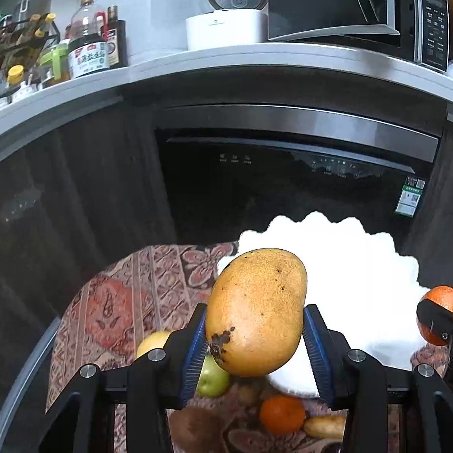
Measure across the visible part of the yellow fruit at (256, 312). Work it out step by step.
True size ≈ 4.2 cm
Opposite edges: (208, 307), (302, 317)
Apparent size = sqrt((302 - 208)^2 + (317 - 307)^2) = 95 px
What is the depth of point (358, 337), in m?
0.285
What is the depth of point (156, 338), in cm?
24.5
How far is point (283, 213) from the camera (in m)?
0.527
